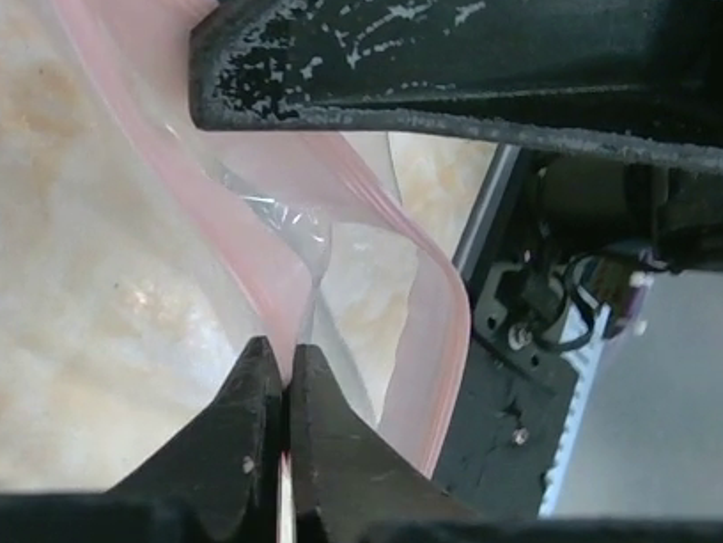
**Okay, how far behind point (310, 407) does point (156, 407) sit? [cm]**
18.1

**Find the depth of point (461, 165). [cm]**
41.4

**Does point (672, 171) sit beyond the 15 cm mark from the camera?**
Yes.

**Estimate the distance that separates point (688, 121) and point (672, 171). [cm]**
26.1

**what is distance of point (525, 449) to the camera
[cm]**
42.2

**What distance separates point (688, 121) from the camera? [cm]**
11.3

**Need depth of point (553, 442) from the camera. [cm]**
44.0

